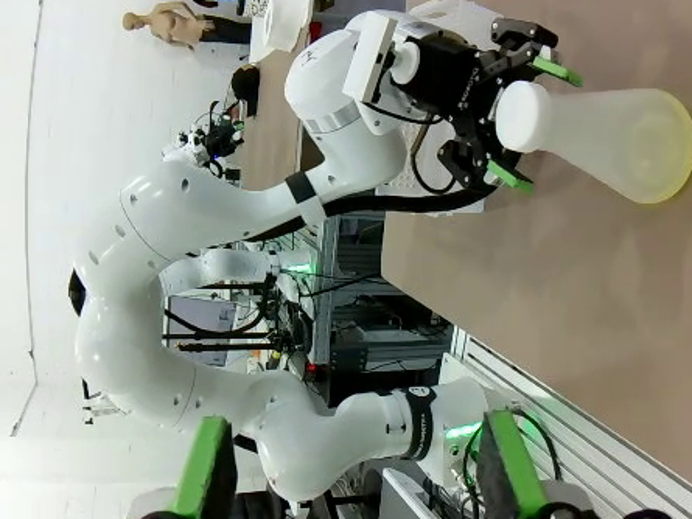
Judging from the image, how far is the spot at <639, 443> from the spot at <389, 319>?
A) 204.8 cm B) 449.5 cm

A)

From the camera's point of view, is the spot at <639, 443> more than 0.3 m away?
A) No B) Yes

B)

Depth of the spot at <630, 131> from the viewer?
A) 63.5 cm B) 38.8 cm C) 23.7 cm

B)

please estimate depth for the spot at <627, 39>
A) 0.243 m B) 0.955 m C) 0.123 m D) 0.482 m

D)

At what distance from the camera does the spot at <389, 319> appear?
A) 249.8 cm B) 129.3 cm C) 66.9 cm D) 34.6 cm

A)

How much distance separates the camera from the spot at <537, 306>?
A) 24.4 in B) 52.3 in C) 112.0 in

A)

